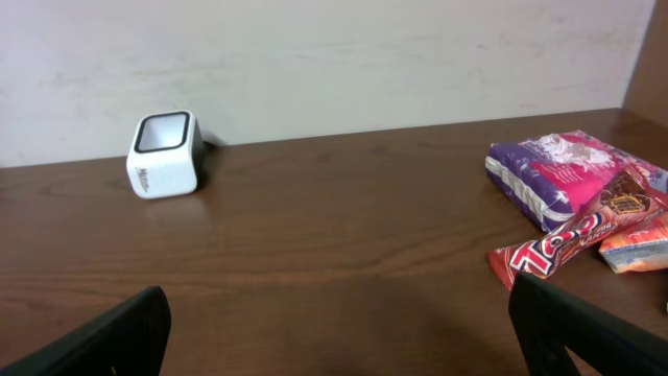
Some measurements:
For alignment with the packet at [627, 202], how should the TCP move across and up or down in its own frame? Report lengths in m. right by 0.262 / down by 0.065
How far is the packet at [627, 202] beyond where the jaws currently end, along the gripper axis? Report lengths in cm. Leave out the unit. 19.5
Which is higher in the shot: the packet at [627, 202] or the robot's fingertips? the packet at [627, 202]
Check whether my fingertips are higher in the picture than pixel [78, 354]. yes
